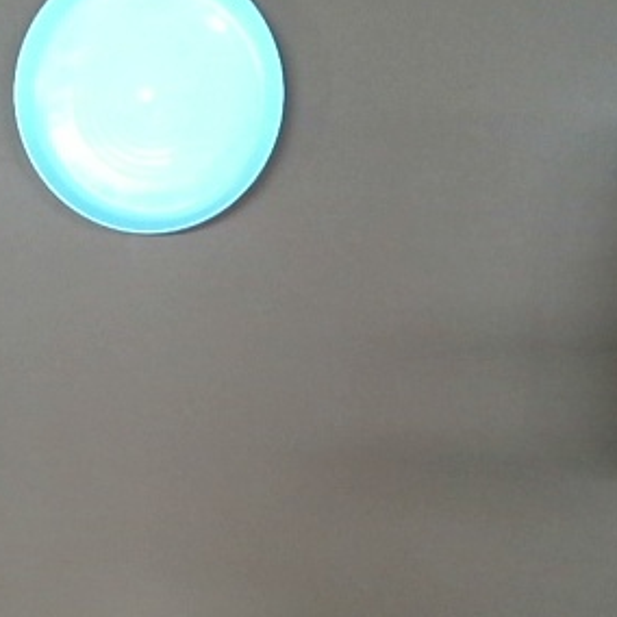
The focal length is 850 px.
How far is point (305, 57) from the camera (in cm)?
58.0
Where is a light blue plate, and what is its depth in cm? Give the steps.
Pixel: (148, 72)
Opposite edges: (16, 93), (283, 93)
Span in the image = 283 - 16 = 267 px
Real span: about 18.3 cm
Depth = focal length * real span / span in the image = 850 * 18.3 / 267 = 58.3 cm
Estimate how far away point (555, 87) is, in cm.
57.4
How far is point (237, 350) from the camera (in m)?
0.62
